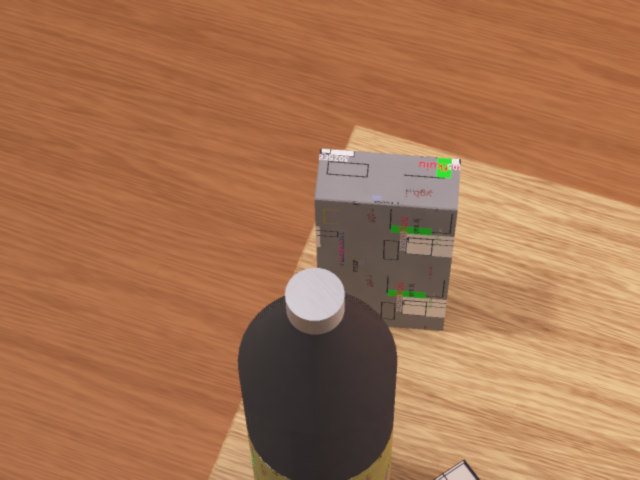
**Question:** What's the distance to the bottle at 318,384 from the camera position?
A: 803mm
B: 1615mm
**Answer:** A: 803mm

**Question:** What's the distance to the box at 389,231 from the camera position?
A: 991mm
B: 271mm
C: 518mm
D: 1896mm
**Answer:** A: 991mm

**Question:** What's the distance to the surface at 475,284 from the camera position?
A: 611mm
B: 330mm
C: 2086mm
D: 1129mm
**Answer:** D: 1129mm

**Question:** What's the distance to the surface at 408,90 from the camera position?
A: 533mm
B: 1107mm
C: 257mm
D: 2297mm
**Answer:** D: 2297mm

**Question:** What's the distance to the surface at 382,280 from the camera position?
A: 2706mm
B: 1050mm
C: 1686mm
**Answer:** B: 1050mm

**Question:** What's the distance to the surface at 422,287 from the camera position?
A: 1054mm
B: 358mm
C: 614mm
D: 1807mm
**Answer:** A: 1054mm

